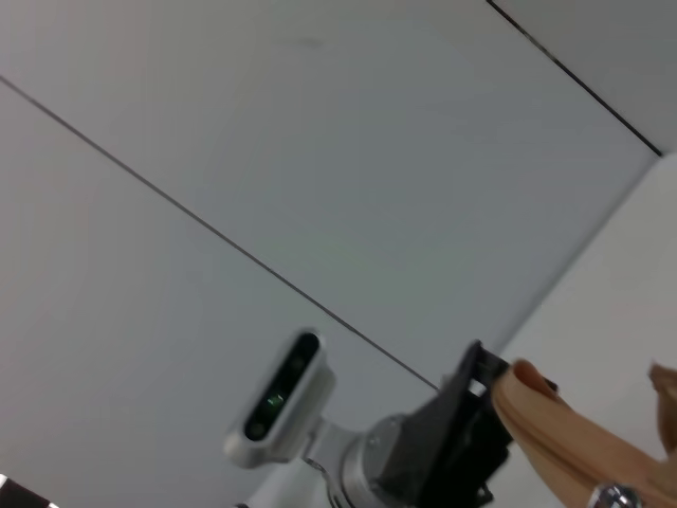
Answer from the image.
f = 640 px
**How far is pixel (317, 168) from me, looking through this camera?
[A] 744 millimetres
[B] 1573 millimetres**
A

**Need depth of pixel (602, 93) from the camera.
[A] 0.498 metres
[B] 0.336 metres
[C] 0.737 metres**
C

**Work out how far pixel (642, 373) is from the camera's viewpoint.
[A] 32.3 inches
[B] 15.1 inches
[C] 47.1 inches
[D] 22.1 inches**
D

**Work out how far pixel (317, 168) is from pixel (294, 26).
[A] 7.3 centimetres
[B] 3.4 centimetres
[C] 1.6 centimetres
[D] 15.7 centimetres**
D

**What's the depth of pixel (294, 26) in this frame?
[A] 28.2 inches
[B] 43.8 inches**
A

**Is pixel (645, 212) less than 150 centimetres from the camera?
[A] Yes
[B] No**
A

